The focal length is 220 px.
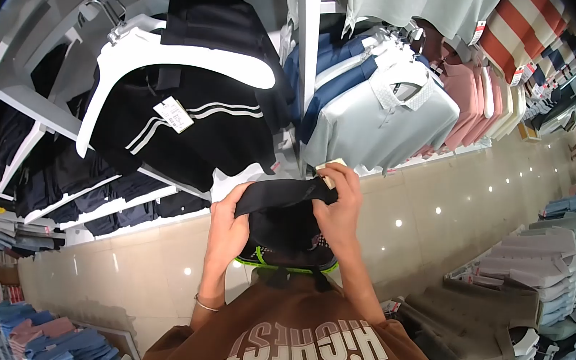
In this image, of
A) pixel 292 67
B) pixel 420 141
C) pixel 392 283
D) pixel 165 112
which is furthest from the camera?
pixel 392 283

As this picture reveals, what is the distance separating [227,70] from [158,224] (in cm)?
139.8

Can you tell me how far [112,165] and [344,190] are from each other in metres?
0.635

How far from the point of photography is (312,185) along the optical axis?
13.36 inches

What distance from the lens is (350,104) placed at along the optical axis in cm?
49.6

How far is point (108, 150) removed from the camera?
441 millimetres

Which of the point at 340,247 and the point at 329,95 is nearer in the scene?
the point at 340,247

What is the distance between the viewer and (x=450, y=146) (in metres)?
0.740

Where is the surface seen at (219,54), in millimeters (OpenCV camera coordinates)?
(-105, -200, 296)

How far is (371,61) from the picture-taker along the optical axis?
46.1 centimetres

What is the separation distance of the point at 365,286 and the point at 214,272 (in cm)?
24.5

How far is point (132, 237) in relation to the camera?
53.43 inches

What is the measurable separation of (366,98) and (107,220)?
185.3 cm

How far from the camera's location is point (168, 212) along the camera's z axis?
131.5cm

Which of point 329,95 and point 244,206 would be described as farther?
point 329,95

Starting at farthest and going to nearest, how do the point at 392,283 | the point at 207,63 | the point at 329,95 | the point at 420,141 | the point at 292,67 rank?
the point at 392,283, the point at 420,141, the point at 292,67, the point at 329,95, the point at 207,63

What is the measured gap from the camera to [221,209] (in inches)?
11.30

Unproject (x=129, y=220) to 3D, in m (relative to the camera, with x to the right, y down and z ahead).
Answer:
(-1.138, 0.266, 1.267)

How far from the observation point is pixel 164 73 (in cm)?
31.5

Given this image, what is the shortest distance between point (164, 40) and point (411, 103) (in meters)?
0.577

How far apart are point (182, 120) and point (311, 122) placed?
0.336m

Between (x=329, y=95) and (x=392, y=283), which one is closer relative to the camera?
(x=329, y=95)

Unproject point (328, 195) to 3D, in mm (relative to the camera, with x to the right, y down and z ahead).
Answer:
(67, 24, 357)
